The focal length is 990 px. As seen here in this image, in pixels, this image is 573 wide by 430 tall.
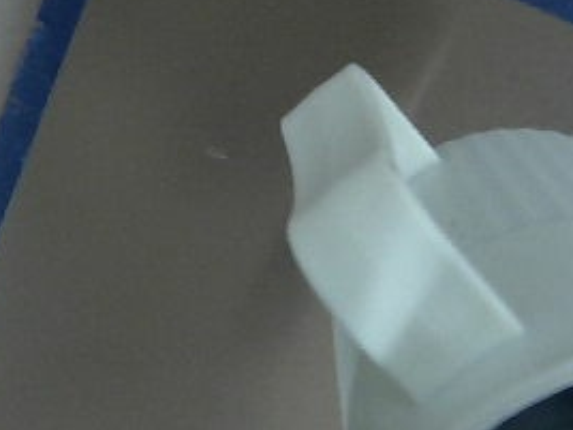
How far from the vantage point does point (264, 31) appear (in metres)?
0.245

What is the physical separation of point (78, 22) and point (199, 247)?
7.0 cm

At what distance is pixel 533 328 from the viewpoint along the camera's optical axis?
0.134 meters

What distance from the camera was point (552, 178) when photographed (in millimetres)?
186

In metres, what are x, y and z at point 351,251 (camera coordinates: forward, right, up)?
(0.137, 0.009, -0.005)

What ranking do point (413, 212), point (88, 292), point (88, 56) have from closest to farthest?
point (413, 212) < point (88, 56) < point (88, 292)

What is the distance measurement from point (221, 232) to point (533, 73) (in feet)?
0.305

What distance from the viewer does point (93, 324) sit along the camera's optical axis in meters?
0.285

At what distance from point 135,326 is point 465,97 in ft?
0.371

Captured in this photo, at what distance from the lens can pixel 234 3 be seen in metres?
0.242

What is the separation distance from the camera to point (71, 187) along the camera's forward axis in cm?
26.5

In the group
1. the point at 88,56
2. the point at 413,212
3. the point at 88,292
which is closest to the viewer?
the point at 413,212

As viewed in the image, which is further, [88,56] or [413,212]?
[88,56]

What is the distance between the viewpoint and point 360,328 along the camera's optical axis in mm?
139

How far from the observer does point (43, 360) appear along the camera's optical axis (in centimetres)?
29.1

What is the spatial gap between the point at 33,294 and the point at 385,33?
0.401 ft

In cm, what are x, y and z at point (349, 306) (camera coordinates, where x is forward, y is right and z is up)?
(13.9, 0.9, -1.3)

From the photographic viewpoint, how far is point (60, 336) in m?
0.287

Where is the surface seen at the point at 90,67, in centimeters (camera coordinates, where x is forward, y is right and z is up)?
(24.9, -4.9, 3.7)

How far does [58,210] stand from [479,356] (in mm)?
160

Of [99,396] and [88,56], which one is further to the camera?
[99,396]

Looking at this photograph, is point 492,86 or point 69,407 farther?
point 69,407

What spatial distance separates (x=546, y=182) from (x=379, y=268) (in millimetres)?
60
